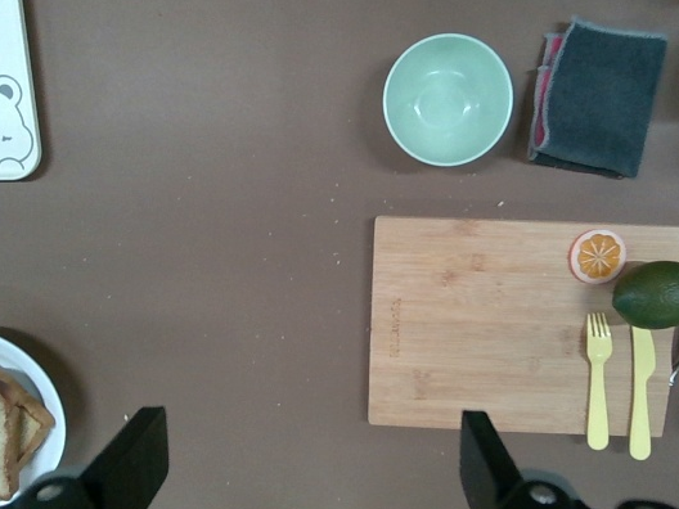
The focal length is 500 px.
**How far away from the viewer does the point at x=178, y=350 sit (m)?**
About 0.59m from the camera.

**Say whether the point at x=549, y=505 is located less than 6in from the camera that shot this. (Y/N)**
Y

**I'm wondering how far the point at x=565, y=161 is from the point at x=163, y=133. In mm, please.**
426mm

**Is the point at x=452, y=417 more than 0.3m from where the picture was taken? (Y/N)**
Y

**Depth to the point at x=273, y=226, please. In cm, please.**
Close to 55cm.

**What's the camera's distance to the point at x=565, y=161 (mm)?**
Around 504mm.

